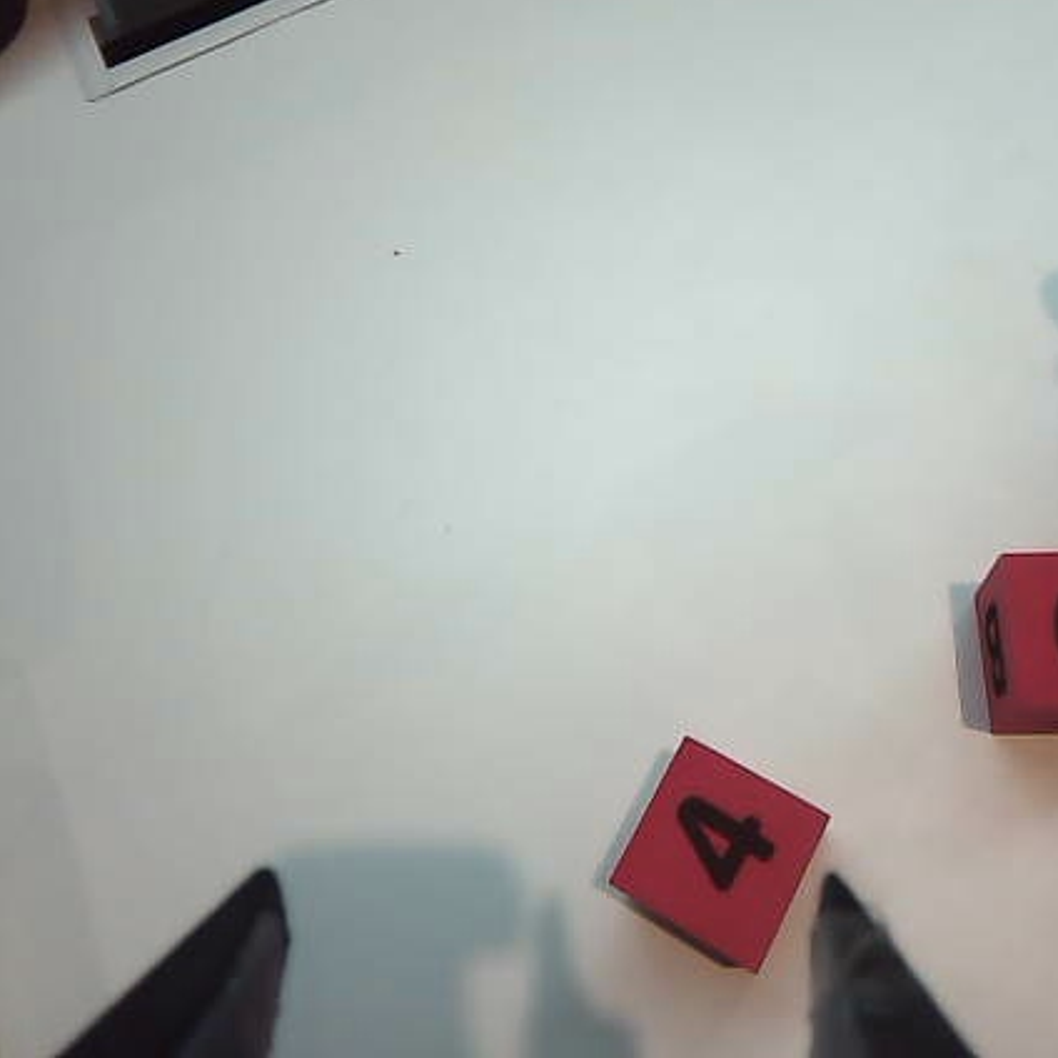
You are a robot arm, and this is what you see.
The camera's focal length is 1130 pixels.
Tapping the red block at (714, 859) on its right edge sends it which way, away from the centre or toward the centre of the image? Toward the centre
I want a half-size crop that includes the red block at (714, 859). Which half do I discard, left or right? Left
